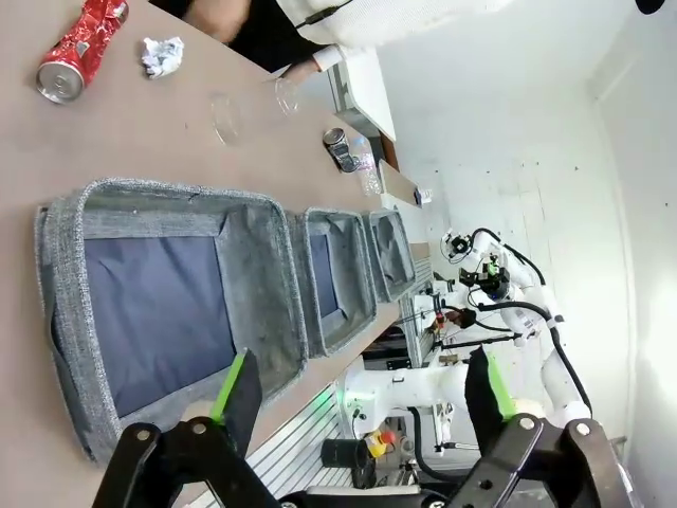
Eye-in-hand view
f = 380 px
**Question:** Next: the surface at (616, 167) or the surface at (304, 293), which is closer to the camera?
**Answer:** surface at (304, 293)

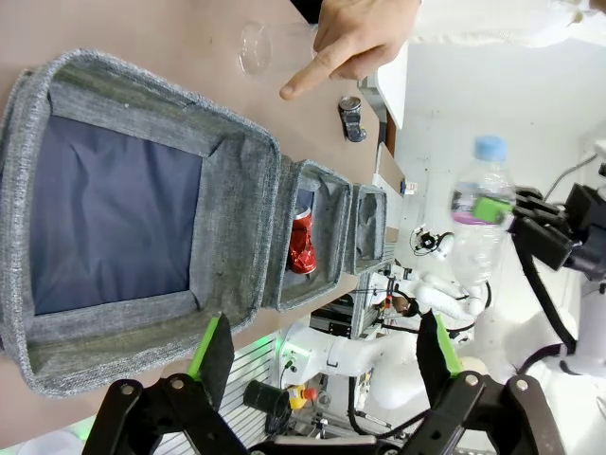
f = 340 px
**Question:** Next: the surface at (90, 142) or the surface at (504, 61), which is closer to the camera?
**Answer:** surface at (90, 142)

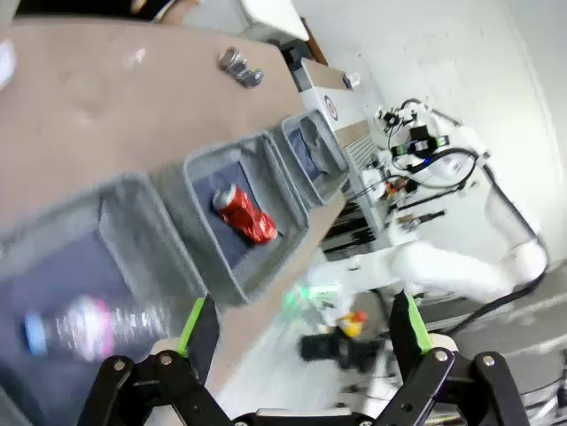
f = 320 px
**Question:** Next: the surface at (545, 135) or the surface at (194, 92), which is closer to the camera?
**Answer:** surface at (194, 92)

